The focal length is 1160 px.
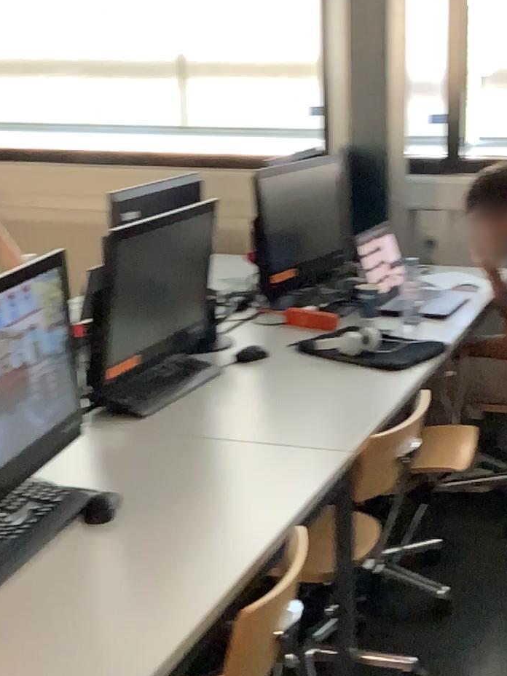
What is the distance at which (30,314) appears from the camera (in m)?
2.26

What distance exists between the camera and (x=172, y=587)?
192 cm

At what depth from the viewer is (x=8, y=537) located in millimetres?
2096

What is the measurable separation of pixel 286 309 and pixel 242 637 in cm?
118

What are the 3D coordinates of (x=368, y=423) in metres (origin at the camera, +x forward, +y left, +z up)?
(2.69, -0.27, -0.20)

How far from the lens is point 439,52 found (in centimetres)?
467

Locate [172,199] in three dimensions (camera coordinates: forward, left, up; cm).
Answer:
(288, 19, 33)

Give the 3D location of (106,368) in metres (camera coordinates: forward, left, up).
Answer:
(2.90, 0.36, -0.08)

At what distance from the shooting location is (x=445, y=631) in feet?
10.5

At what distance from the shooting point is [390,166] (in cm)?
459

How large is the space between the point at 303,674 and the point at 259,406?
2.19 feet

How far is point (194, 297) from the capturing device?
2.98m

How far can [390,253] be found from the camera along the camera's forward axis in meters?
3.96

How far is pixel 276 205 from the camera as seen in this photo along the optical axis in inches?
151
